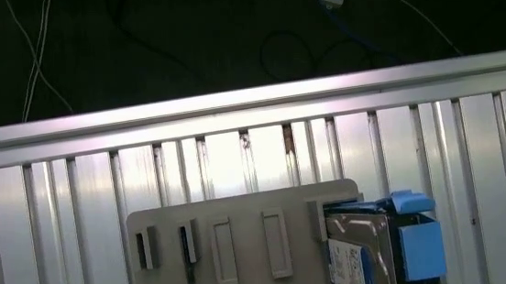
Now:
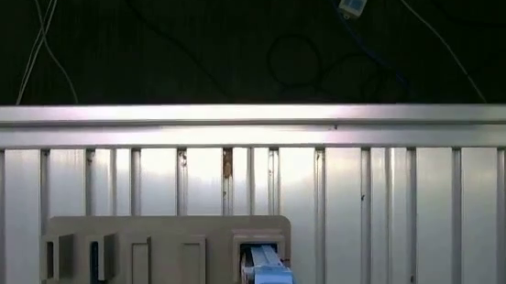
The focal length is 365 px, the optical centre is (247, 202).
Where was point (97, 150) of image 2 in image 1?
[163, 144]
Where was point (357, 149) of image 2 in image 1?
[406, 108]
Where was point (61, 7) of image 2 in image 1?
[52, 37]
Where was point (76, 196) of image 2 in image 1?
[150, 191]
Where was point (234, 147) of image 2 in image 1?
[292, 122]
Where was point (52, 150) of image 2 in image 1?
[121, 151]
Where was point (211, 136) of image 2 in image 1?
[269, 116]
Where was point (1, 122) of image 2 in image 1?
[68, 131]
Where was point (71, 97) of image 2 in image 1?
hidden
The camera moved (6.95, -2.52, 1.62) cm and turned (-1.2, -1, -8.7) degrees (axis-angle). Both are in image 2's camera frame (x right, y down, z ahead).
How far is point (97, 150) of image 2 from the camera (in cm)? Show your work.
Match in image 1: (163, 144)
Lens distortion: small
With the camera's turn undone = (163, 144) rotated by (1.2, 1, 8.7) degrees = (180, 125)
Parallax in x = 180 - 97 = 83 px
Pixels from centre = 180 - 247 = -67 px
Depth = (focal length × move right - pixels from centre × move ahead) / parallax = (365 × 6.95 - (-67) × 1.62) / 83 = (2536.75 - (-108.54)) / 83 = 2645.29 / 83 = 31.9 cm
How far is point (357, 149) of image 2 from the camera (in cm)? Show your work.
Match in image 1: (406, 108)
Lens distortion: small
With the camera's turn undone = (406, 108) rotated by (1.2, 1, 8.7) degrees = (428, 125)
Parallax in x = 428 - 357 = 71 px
Pixels from centre = 428 - 247 = 181 px
Depth = (focal length × move right - pixels from centre × move ahead) / parallax = (365 × 6.95 - 181 × 1.62) / 71 = (2536.75 - 293.22) / 71 = 2243.53 / 71 = 31.6 cm
